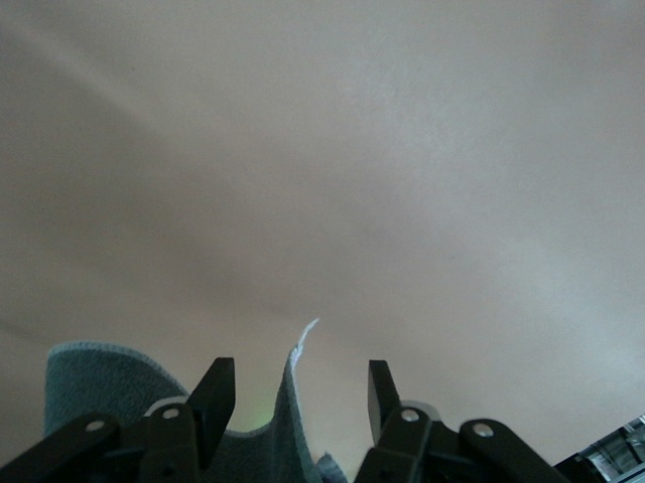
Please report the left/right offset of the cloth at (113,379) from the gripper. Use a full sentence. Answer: I need to move sideways to line up with the cloth at (113,379), and the move is 7.4 centimetres to the left.
